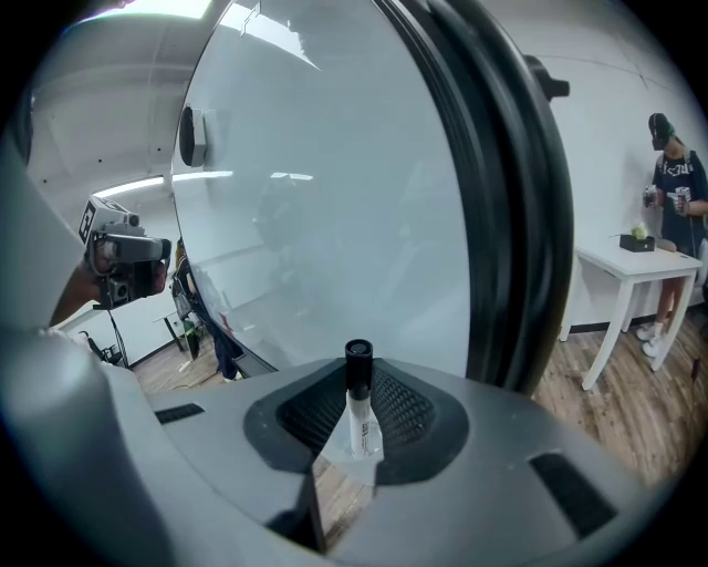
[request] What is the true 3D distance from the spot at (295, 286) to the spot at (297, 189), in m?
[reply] 0.082
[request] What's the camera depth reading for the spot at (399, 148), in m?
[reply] 0.065
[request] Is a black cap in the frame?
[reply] Yes
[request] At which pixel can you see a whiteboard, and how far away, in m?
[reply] (333, 223), 0.100 m
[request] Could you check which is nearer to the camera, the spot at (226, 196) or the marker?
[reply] marker
